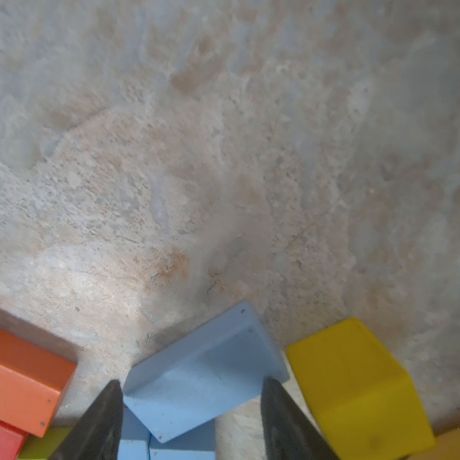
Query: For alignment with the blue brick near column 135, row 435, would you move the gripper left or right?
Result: left
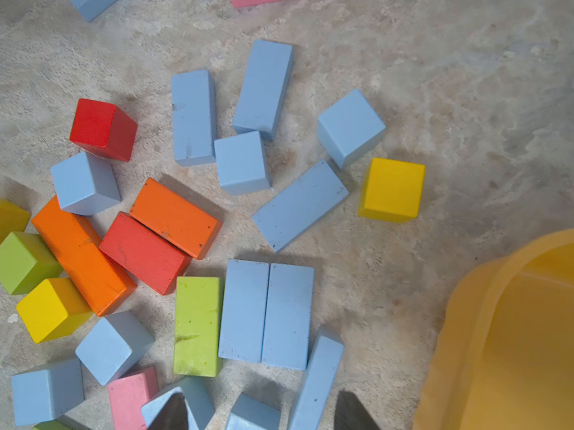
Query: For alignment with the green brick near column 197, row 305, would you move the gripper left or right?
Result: left
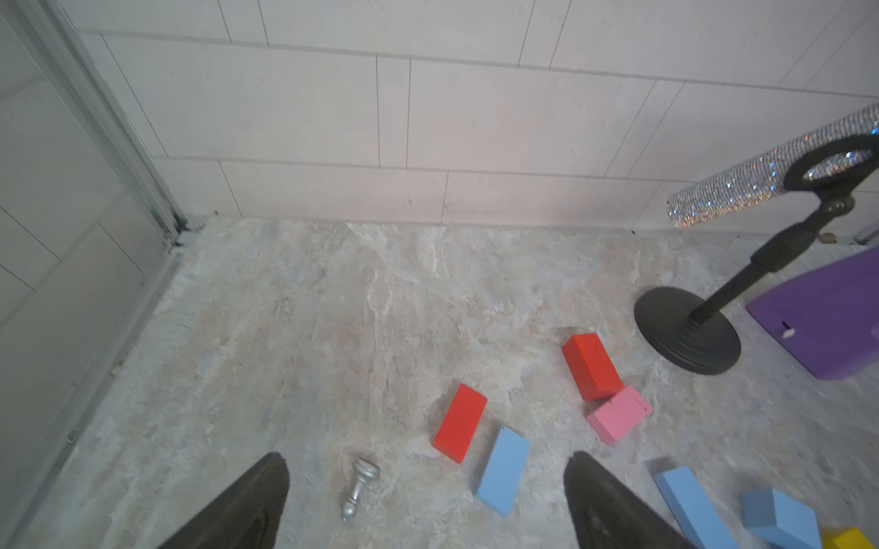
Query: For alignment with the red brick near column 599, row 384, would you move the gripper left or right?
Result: right
